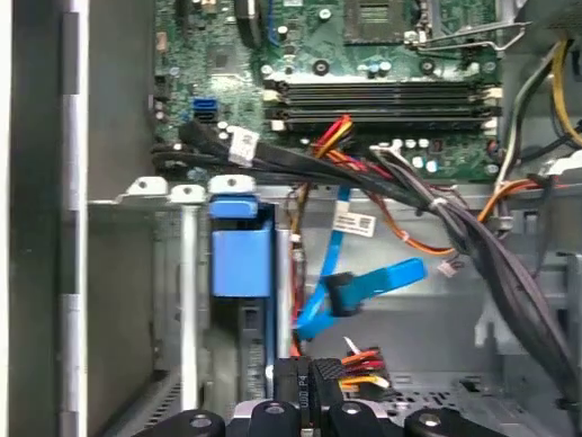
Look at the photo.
Question: Guess how far the surface at 250,363 is from the lens.
Answer: 18.2 cm

Question: Depth to the surface at 141,42, please.
Answer: 28.6 cm

Question: What's the range from the camera to the surface at 520,160?
Answer: 32.0 cm

Question: For the surface at 54,339 and the surface at 172,377, whose distance to the camera is larger?
Answer: the surface at 172,377

Question: How far does the surface at 399,306 lie from the point of view of this shot?
Answer: 33.3 cm

Question: Range to the surface at 43,21?
Answer: 16.1 cm

